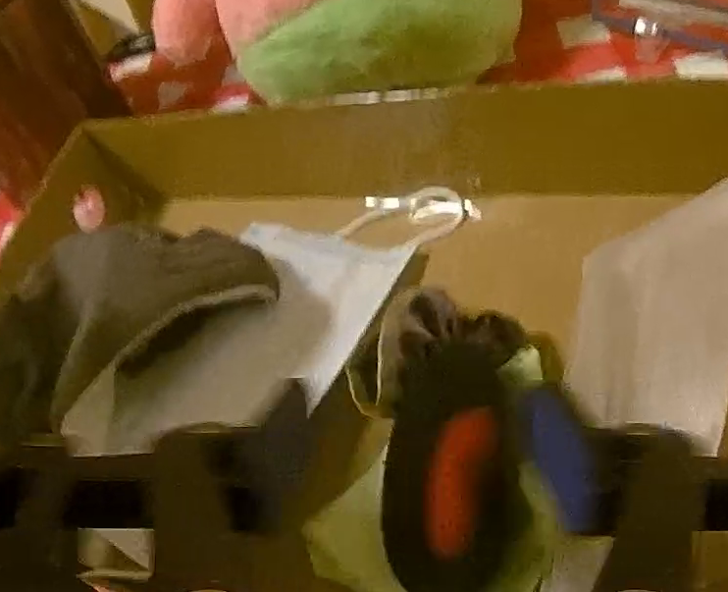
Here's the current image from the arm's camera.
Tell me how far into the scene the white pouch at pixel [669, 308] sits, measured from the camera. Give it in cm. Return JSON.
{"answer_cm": 20.9}

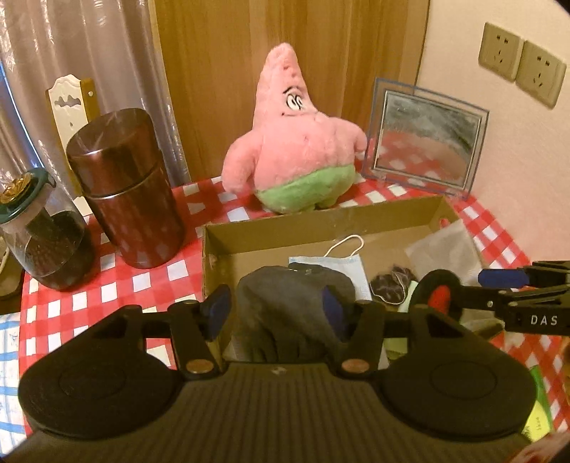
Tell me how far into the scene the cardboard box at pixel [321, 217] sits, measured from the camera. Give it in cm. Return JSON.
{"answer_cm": 32.8}

